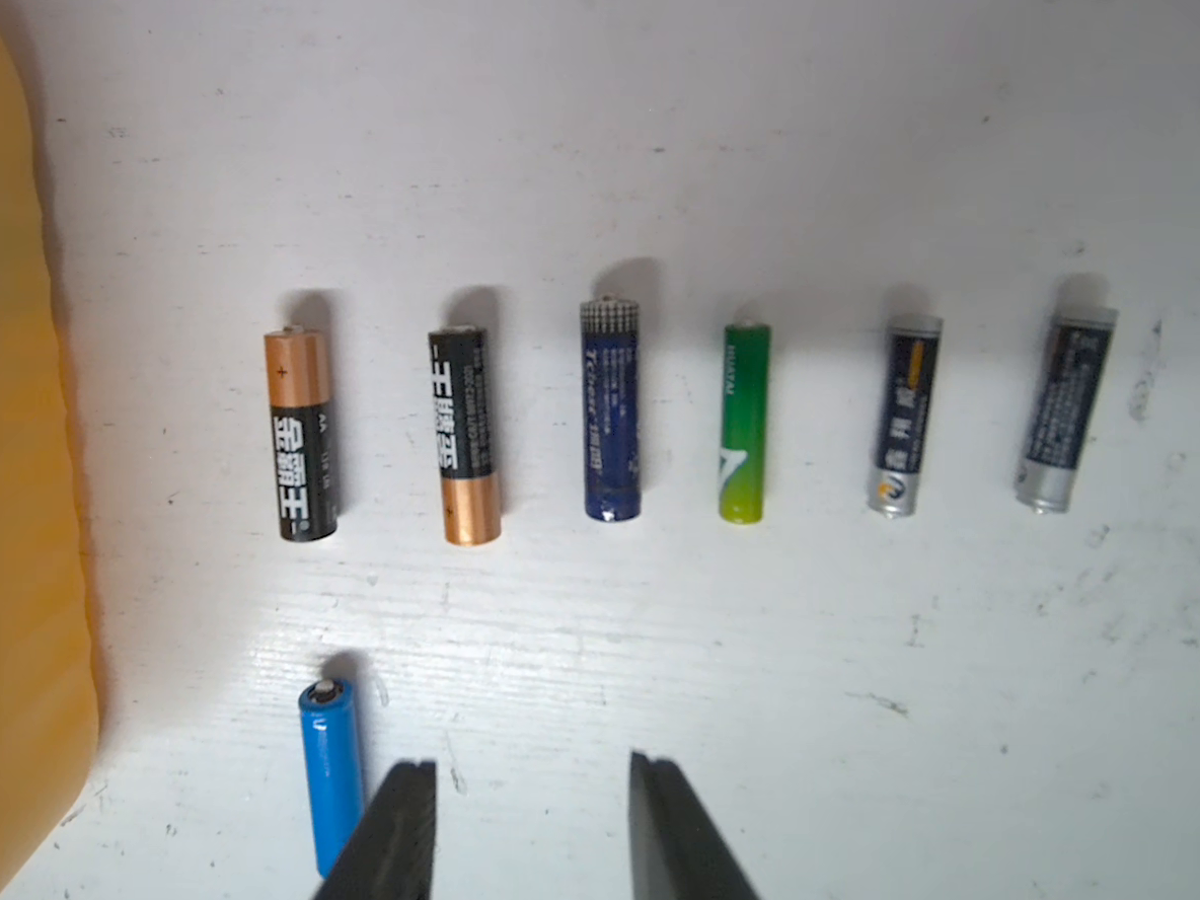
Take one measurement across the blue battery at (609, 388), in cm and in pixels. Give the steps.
Real size ≈ 4.7 cm
Opposite edges: (608, 297), (612, 521)
Apparent size = √((612 − 608)² + (521 − 297)²) = 224 px
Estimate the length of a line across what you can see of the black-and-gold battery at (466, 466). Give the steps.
Real size ≈ 4.8 cm
Opposite edges: (455, 326), (473, 544)
Apparent size = √((473 − 455)² + (544 − 326)²) = 219 px
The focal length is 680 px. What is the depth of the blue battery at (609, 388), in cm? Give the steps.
Depth = focal length × real size ÷ apparent size = 680 × 4.7 ÷ 224 = 14.3 cm
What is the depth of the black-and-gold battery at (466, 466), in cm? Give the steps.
Depth = focal length × real size ÷ apparent size = 680 × 4.8 ÷ 219 = 14.9 cm
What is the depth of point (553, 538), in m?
0.171
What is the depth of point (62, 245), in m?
0.172
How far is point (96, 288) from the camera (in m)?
0.173
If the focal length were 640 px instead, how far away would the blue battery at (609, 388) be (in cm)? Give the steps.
Depth = focal length × real size ÷ apparent size = 640 × 4.7 ÷ 224 = 13.4 cm
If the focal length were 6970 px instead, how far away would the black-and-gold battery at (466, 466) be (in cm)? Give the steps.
Depth = focal length × real size ÷ apparent size = 6970 × 4.8 ÷ 219 = 152.8 cm
